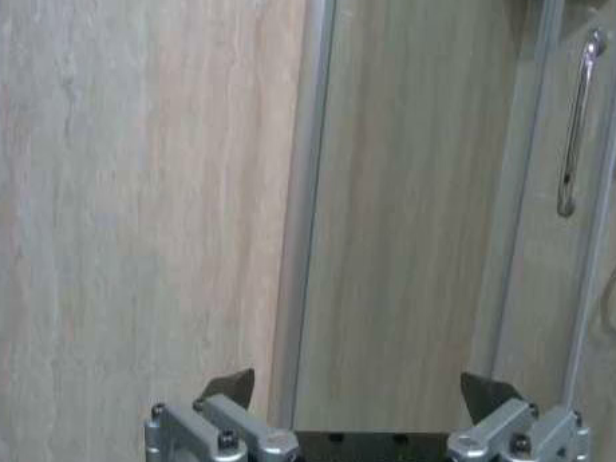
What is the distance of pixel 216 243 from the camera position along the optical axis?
0.763 m

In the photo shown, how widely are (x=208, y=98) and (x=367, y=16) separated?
276 millimetres

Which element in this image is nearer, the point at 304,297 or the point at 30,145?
the point at 30,145

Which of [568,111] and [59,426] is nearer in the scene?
[568,111]

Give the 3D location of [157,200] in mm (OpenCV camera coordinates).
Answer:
(-227, -35, 684)

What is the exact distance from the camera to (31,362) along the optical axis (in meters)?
0.609

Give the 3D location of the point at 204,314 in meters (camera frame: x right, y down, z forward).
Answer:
(-0.177, 0.108, 0.770)

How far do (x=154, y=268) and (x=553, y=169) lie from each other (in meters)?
0.575

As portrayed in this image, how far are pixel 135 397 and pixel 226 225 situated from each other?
251 millimetres

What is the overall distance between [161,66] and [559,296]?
59.0 centimetres

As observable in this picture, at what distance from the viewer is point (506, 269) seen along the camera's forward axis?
565mm

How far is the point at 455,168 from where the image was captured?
61.4cm

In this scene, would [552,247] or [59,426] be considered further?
[59,426]

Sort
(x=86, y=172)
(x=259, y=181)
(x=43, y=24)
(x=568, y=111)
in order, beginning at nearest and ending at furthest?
(x=568, y=111) < (x=43, y=24) < (x=86, y=172) < (x=259, y=181)

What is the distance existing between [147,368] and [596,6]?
0.729 m

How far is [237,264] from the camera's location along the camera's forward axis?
79.9 centimetres

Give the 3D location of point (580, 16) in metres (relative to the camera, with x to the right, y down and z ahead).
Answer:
(0.321, -0.190, 0.499)

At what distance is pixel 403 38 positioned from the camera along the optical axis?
25.45 inches

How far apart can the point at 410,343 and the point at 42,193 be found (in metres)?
0.525

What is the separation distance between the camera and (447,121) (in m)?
0.597

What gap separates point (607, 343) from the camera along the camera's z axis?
1.096m

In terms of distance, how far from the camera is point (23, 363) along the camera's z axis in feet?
1.981

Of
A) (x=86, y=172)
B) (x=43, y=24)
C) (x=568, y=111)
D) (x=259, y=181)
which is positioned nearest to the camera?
(x=568, y=111)
